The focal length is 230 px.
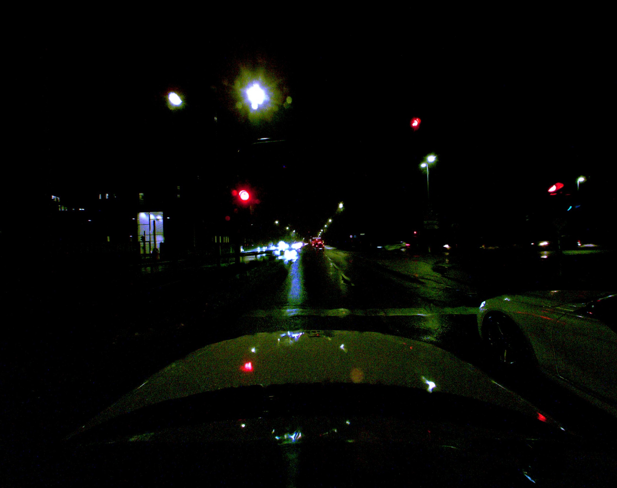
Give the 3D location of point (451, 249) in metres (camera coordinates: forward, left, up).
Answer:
(27.60, -16.57, -0.82)

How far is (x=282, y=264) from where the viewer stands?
47.7 ft

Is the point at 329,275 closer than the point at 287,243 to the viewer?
Yes

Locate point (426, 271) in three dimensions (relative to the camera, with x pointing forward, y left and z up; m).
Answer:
(11.47, -5.65, -1.43)

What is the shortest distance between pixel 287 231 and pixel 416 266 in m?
30.7

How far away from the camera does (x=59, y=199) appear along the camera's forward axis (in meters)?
2.72

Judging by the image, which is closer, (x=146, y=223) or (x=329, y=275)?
(x=329, y=275)

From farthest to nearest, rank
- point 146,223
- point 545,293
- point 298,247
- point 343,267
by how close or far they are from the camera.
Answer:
1. point 298,247
2. point 146,223
3. point 343,267
4. point 545,293

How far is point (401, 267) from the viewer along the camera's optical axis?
13598 mm

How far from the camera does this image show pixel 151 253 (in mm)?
34506

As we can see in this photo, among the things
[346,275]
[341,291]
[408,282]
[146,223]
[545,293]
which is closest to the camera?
[545,293]

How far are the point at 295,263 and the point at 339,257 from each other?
624cm

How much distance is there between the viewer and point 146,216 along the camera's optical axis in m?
28.0

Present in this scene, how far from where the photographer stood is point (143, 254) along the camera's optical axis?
88.7 feet

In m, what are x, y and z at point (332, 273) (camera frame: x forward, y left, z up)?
(11.72, -1.02, -1.55)

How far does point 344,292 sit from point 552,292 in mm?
4980

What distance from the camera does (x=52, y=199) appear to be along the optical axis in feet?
9.01

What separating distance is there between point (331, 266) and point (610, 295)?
1334 cm

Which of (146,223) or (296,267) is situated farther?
(146,223)

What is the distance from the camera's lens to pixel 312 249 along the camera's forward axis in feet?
139

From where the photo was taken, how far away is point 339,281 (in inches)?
360

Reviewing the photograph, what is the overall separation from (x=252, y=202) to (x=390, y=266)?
9.52 metres

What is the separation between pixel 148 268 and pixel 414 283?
11.8 m
